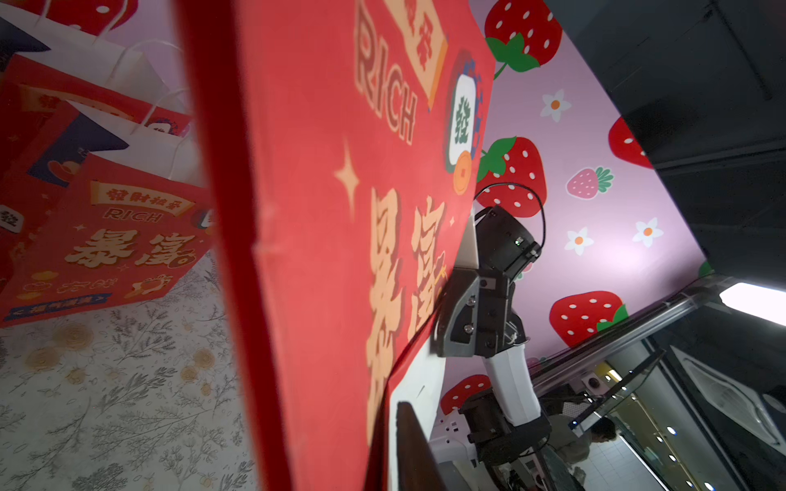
(1) Give me the fingertip distance to the red paper at <124, 236>. Roughly is fine.
Solution: roughly 41 centimetres
(2) Give me the fingertip distance to the bag at <110, 190>. Roughly is fine.
Solution: roughly 36 centimetres
